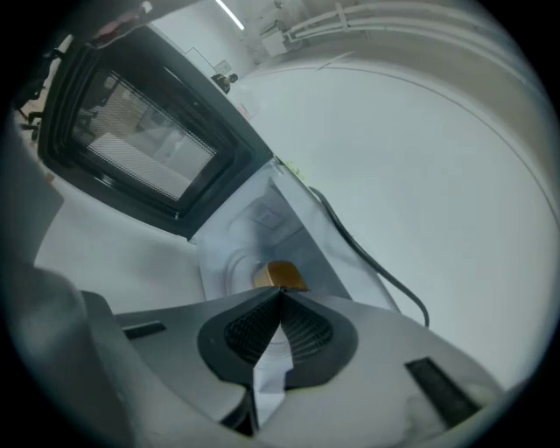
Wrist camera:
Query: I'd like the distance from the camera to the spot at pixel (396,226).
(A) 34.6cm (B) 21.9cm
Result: (A) 34.6cm
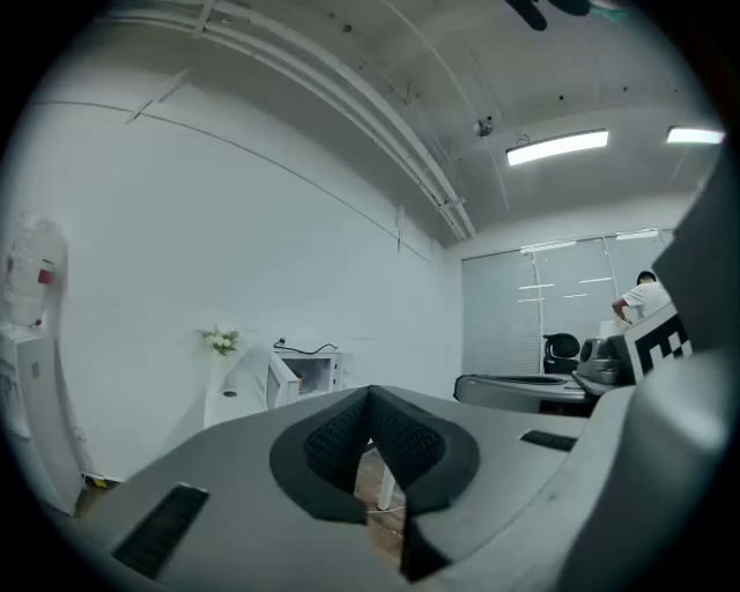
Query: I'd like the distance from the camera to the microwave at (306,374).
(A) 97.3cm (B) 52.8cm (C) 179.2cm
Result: (A) 97.3cm
